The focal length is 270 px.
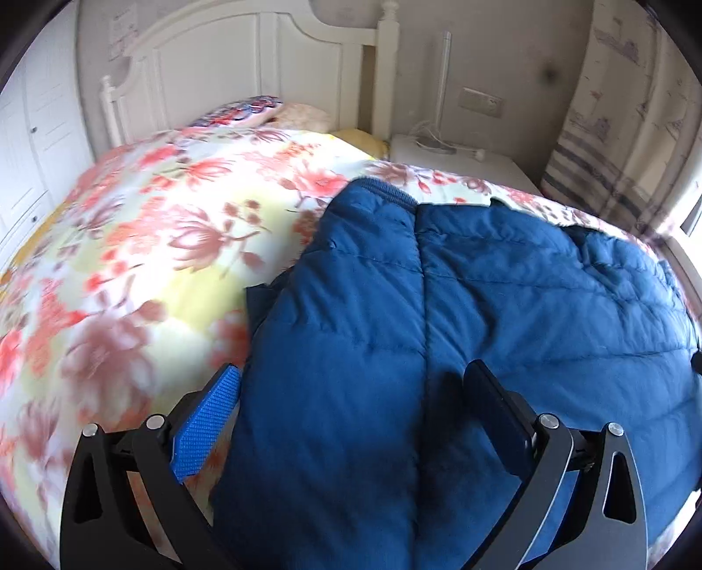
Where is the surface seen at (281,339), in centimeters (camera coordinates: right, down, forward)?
(-3.1, 2.2, 11.4)

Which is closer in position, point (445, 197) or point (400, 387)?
point (400, 387)

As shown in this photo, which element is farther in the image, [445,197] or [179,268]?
[445,197]

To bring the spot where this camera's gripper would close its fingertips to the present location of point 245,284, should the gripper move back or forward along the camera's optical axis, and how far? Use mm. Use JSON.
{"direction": "forward", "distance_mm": 65}

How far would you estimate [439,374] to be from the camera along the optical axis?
107mm

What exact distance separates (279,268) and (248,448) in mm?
156

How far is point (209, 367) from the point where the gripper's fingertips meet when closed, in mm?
95

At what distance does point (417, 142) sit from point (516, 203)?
67.5 centimetres

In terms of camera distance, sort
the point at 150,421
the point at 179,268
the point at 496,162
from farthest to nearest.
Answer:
the point at 496,162
the point at 179,268
the point at 150,421

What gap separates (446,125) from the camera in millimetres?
875

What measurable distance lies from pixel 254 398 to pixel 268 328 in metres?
0.035

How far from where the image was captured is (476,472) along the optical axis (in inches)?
3.09

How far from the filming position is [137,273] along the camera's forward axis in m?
0.151

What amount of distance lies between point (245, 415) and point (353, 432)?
0.043 meters

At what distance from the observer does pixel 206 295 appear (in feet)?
0.568

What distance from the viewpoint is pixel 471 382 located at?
0.321 ft

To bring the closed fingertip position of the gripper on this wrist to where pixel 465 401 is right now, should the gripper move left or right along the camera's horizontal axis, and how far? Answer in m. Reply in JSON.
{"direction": "right", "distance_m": 0.048}

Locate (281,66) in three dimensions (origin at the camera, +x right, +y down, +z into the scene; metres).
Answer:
(-0.271, -0.847, 0.741)

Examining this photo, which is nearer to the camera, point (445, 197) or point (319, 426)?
point (319, 426)

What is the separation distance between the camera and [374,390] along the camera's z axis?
0.331 ft

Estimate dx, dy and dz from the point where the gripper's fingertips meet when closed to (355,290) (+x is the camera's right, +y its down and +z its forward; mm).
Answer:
(1, -35, 0)

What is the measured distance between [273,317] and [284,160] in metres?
0.245

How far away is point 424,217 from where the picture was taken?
194 mm

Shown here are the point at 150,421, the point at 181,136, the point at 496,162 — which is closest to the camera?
the point at 150,421

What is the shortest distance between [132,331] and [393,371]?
16.1 cm

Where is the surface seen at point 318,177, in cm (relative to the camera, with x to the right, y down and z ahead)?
(-4.3, -13.9, 31.6)

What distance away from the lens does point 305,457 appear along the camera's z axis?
83mm
